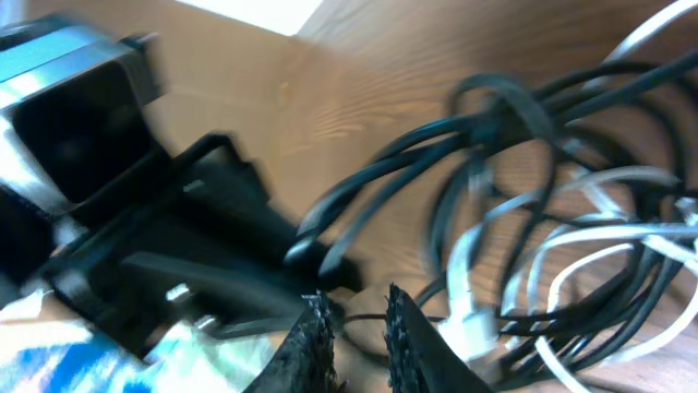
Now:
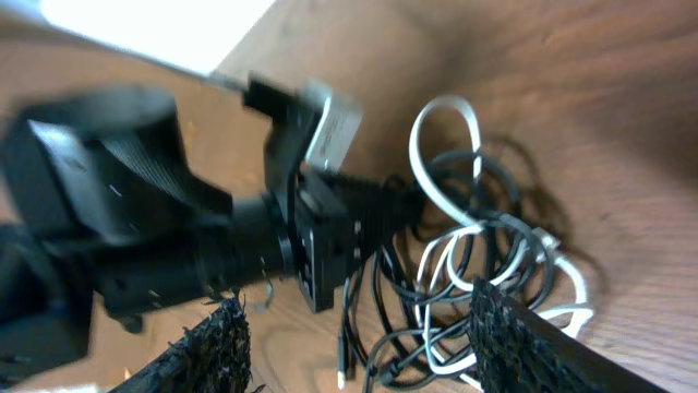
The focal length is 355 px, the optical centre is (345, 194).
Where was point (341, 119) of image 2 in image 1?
moved
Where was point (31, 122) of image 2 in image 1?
moved
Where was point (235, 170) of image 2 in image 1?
[334, 123]
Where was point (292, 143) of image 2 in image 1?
moved
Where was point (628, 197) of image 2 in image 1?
out of view
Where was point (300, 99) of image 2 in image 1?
moved
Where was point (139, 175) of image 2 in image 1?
moved
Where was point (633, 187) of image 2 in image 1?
out of view
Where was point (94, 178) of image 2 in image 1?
moved
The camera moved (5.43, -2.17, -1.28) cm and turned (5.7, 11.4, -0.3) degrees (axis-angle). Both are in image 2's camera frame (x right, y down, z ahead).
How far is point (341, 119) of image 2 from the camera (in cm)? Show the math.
Same point in image 1: it moved, so can't triangulate
Estimated depth ≈ 19.0 cm
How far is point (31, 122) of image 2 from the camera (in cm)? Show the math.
Same point in image 1: it moved, so can't triangulate
Estimated depth ≈ 14.4 cm
